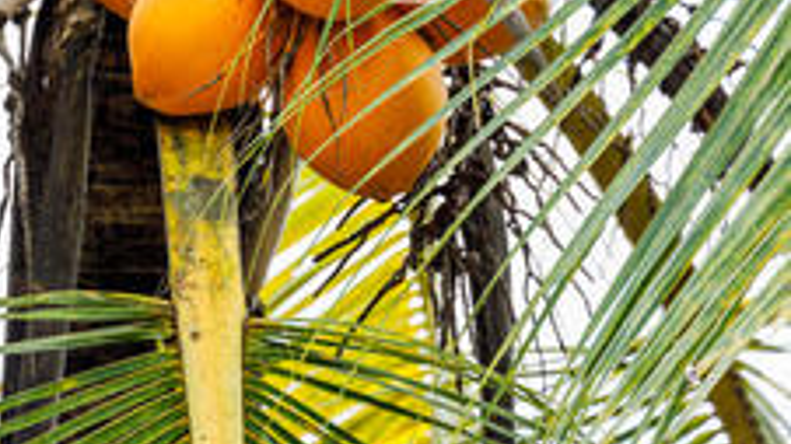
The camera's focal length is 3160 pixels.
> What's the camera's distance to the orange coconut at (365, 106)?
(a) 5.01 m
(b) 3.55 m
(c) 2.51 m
b
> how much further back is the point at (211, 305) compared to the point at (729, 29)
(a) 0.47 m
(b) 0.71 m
a
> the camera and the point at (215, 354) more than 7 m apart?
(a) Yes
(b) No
b
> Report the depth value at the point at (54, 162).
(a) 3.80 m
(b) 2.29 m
a
